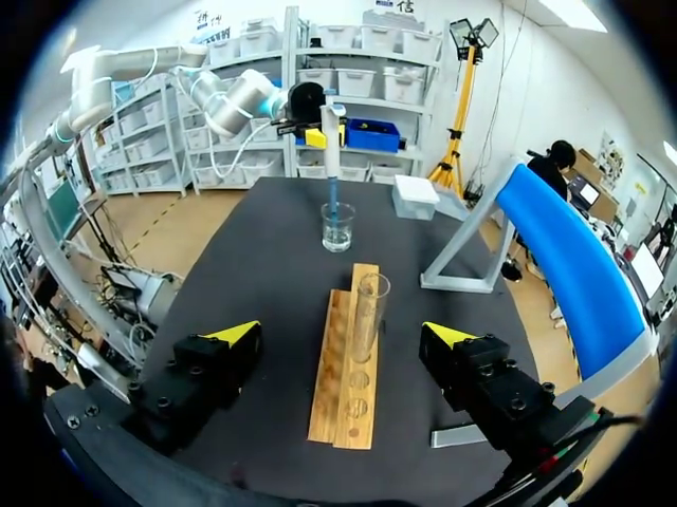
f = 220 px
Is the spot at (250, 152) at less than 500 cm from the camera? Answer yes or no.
yes
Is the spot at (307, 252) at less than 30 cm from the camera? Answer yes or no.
no
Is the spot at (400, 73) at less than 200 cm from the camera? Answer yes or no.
yes
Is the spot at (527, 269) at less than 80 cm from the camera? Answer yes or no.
no
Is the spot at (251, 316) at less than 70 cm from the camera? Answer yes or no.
yes
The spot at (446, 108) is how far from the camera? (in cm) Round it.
175 cm
